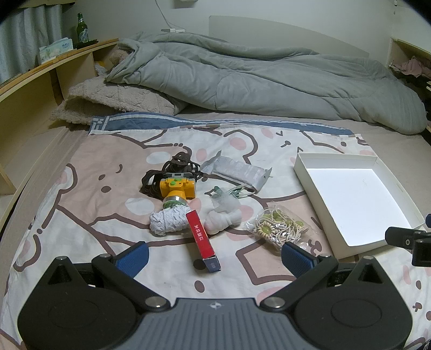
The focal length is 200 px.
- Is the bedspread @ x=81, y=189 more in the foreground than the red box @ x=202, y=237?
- nope
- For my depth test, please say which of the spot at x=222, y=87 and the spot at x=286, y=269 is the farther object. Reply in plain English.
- The spot at x=222, y=87, by depth.
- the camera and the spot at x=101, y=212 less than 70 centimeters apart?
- yep
